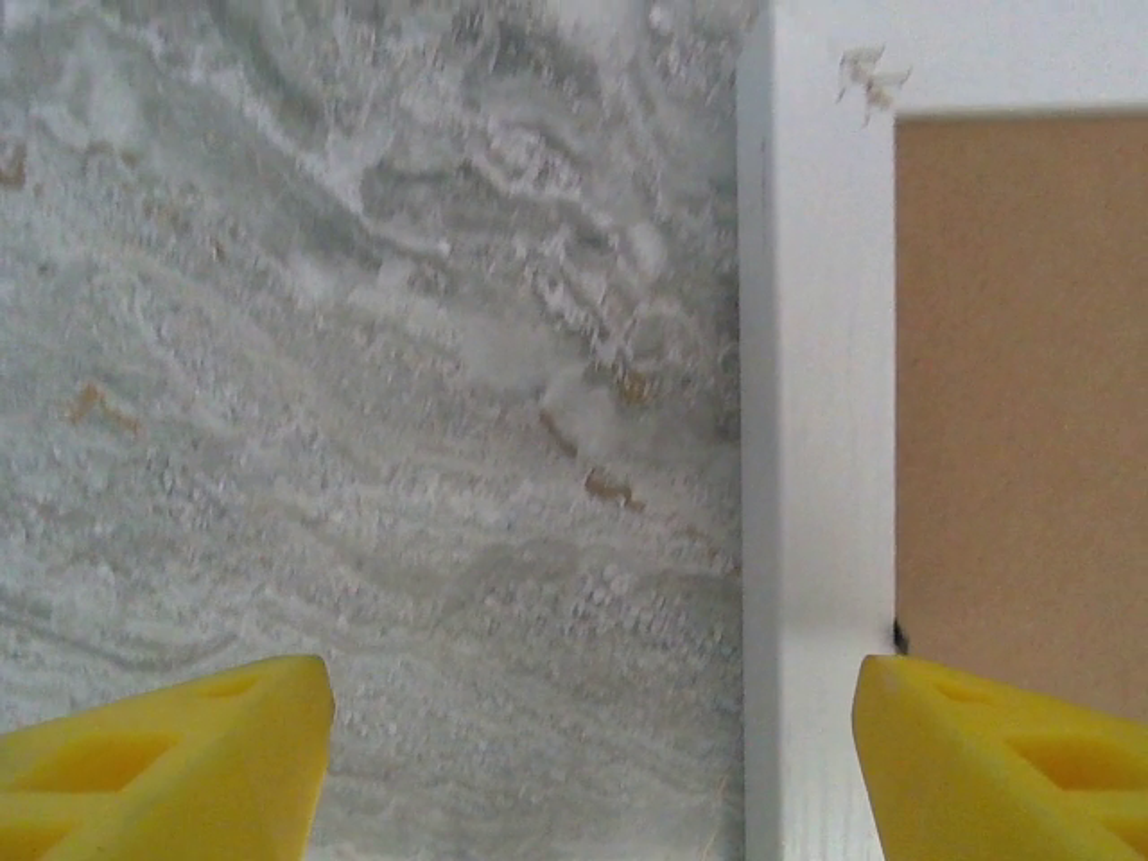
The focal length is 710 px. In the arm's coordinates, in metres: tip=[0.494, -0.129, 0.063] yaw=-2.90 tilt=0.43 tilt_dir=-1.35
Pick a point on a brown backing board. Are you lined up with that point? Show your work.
Brown backing board: at (1023, 214)
Spot straight below the gripper: (590, 612)
Error right in the image ~ 0.080 m
Error up in the image ~ 0.075 m
Image right, in the arm's axes = (cos(yaw), sin(yaw)) = (cos(-2.90), sin(-2.90)) = (-0.971, -0.239)
Image up, in the arm's axes = (-sin(yaw), cos(yaw)) = (0.239, -0.971)
Move = error right * image right + error up * image up = 0.080 * (-0.971, -0.239) + 0.075 * (0.239, -0.971) = (-0.060, -0.092) m
New position = tip + move = (0.494, -0.129) + (-0.060, -0.092) = (0.434, -0.221) m
Length of the move = sqrt((-0.060)**2 + (-0.092)**2) = 0.110 m
Lined up (within 0.02 m)? 0.110 >= 0.02, so no
